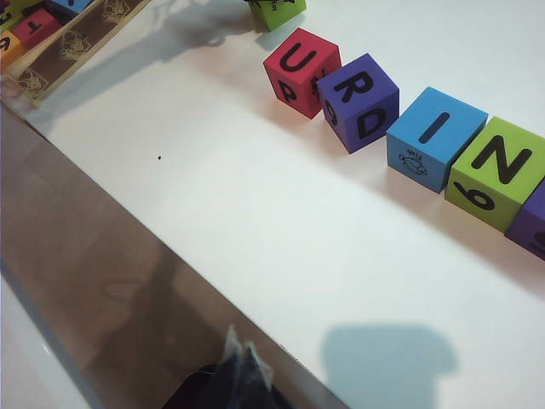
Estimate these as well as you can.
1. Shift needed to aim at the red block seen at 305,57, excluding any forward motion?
Right: 2.8 centimeters, then up: 1.1 centimeters
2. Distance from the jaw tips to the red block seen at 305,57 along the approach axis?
30.5 centimeters
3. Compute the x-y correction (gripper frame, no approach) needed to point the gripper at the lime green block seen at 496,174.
Right: 15.0 centimeters, then down: 3.6 centimeters
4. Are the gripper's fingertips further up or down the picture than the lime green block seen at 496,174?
Down
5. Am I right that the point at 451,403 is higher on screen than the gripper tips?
No
